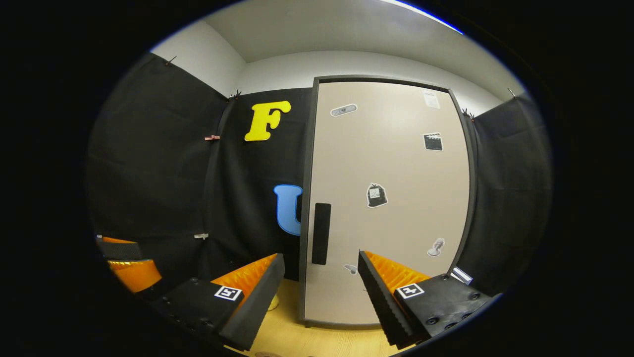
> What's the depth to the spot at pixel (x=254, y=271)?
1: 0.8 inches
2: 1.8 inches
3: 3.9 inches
3
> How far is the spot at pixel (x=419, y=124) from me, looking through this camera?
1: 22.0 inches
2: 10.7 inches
2
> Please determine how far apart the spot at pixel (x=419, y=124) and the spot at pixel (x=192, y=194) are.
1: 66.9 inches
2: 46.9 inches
2
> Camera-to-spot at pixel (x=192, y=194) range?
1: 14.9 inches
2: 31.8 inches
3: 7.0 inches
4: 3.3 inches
2
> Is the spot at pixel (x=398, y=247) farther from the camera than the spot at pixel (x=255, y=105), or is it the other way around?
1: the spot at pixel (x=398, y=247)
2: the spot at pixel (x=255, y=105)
2
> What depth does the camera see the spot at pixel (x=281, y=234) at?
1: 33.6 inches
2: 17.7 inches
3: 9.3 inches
1
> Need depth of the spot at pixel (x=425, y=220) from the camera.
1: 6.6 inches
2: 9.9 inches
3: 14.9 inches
2
